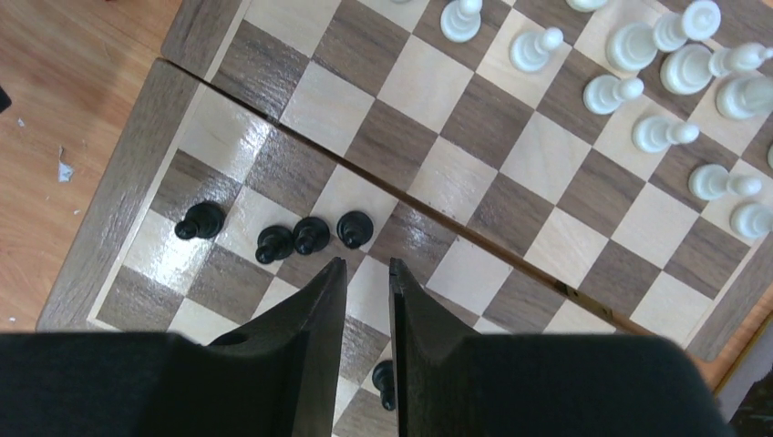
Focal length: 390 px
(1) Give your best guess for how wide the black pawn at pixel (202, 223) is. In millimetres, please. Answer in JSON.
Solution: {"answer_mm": 14}
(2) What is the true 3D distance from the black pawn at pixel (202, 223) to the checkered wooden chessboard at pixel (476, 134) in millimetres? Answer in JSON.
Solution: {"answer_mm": 120}
